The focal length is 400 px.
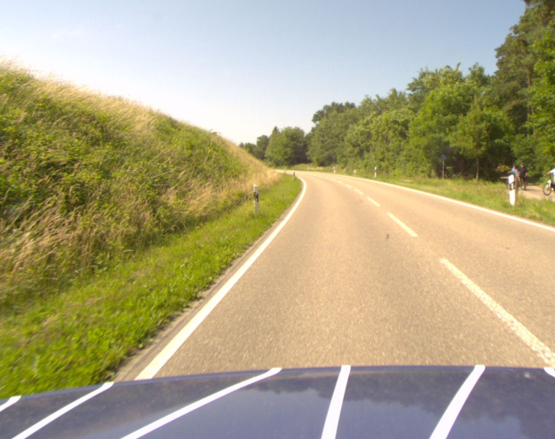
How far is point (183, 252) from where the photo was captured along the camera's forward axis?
320 inches

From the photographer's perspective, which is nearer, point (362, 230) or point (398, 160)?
point (362, 230)

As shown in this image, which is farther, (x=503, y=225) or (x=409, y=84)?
(x=409, y=84)

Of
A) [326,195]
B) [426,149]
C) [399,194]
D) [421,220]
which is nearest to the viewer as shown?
[421,220]

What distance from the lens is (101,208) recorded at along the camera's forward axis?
8.97m

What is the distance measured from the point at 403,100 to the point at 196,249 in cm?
6756

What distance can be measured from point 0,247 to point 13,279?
99 cm

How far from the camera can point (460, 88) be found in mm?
32621

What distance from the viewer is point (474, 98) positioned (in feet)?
106

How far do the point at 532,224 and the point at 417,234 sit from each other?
10.0 feet

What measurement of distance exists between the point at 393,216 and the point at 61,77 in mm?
11549

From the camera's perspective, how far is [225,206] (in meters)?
14.2

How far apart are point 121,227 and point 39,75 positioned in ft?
23.8

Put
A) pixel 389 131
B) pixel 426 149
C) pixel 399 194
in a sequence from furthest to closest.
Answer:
pixel 389 131, pixel 426 149, pixel 399 194

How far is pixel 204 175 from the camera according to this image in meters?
16.2

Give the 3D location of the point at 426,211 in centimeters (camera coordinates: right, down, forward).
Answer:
(501, -23, 1246)

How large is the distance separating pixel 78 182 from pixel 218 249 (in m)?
3.03

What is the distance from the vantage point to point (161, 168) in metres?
13.3

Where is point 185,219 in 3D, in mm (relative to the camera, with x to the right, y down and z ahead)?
(-2099, -46, 10332)

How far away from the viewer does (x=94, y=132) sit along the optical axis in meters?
12.3

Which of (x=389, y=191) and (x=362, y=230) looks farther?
(x=389, y=191)

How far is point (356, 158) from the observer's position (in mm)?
63796

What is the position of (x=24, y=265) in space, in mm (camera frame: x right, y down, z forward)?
(-2938, 497, 5500)
